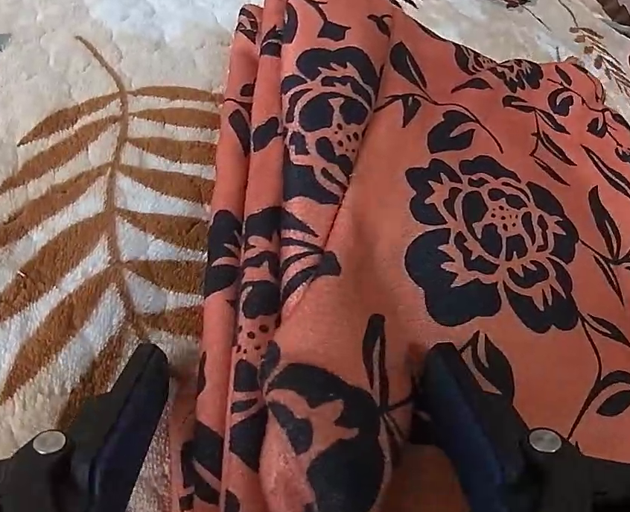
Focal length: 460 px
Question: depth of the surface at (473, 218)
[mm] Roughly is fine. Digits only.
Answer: 138

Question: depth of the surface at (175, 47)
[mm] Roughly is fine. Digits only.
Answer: 189

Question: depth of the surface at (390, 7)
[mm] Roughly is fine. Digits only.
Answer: 187

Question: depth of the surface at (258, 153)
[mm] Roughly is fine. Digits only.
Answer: 132

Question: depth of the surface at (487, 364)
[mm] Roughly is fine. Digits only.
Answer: 115

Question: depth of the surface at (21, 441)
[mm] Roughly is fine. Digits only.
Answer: 96

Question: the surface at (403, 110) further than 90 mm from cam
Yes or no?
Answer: Yes

